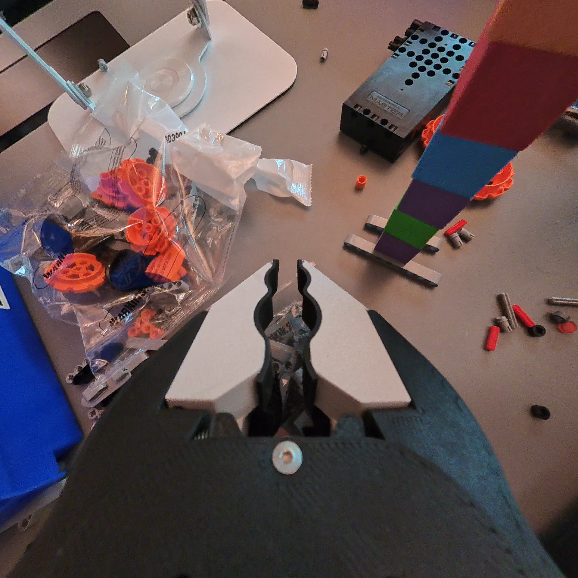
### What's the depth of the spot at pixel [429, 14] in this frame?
About 9.1 inches

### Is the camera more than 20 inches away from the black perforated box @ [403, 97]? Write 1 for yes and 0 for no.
0

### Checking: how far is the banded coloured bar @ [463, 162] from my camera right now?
About 3.4 inches

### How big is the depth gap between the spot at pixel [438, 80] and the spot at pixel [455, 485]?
About 5.4 inches

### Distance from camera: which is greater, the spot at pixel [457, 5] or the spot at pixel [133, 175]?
The spot at pixel [457, 5]

